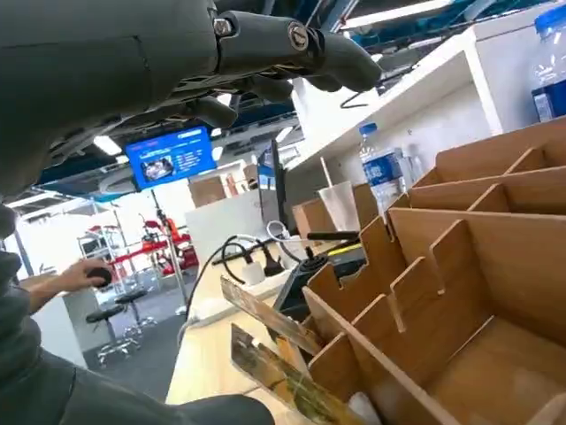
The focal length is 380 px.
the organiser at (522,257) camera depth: 148 millimeters
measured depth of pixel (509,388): 144 millimeters
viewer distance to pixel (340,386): 172 millimeters
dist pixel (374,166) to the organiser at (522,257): 531 millimeters
